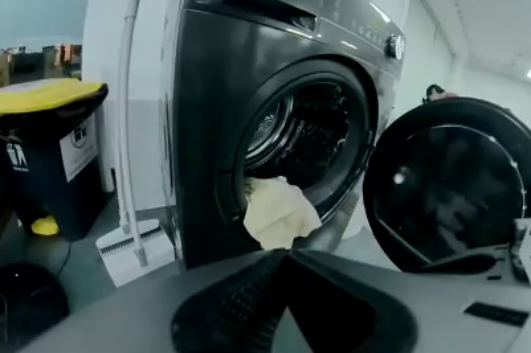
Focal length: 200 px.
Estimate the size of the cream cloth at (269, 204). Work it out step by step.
Actual size: about 17.3 cm
Edges: (249, 178), (295, 238)
Size in the image = sqrt((295 - 249)^2 + (238 - 178)^2) = 76 px
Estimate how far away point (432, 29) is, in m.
2.571
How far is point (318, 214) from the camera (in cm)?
56.3
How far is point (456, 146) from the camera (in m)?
0.344
